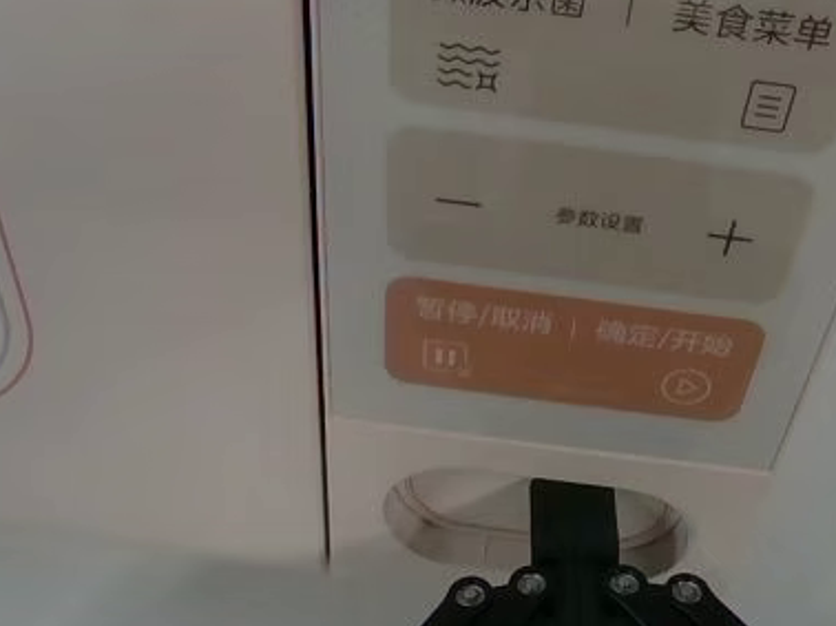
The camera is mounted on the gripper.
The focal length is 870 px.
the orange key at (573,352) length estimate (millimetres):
58
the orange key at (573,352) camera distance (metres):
0.137
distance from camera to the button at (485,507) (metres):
0.165
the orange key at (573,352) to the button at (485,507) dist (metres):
0.047
